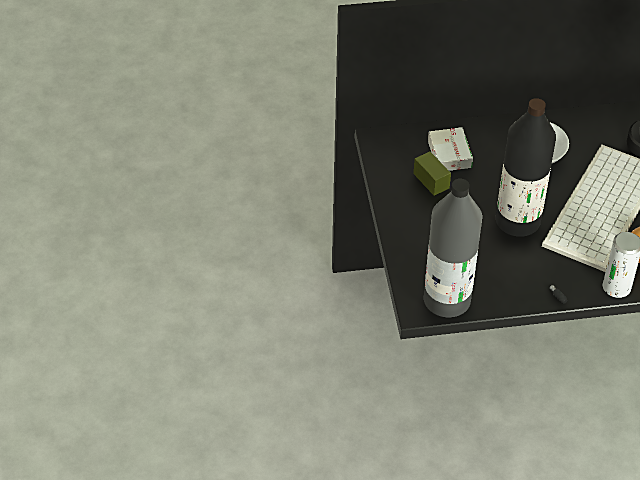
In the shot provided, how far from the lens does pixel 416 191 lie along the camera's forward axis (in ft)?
9.693

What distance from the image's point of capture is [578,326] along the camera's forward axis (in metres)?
3.576

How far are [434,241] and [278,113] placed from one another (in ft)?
4.894

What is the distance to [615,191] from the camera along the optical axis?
9.633 ft

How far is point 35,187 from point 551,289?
159.7 centimetres

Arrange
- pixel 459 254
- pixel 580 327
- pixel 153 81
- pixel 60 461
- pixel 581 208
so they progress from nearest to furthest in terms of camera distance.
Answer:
pixel 459 254, pixel 581 208, pixel 60 461, pixel 580 327, pixel 153 81

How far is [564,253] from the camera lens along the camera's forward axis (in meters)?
2.843

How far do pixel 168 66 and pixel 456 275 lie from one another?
5.660 feet

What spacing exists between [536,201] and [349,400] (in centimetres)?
83.2

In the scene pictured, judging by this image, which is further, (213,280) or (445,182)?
(213,280)

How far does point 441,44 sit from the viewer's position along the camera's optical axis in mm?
3151

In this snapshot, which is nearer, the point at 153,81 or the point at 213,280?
the point at 213,280

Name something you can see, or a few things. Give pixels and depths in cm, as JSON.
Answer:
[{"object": "box", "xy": [451, 148], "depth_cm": 299.3}, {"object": "bottle", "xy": [526, 172], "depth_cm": 274.5}]

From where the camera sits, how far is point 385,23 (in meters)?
3.083

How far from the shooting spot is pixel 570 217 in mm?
2891

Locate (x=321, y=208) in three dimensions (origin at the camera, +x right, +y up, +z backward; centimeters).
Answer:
(0.4, 8.0, -381.5)

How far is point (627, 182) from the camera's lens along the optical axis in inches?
116.39

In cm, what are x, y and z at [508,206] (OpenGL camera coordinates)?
(35.7, 6.3, -283.1)
